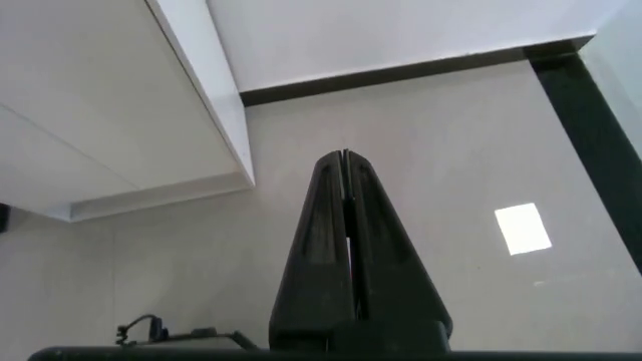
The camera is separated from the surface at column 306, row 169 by 100.2 centimetres.
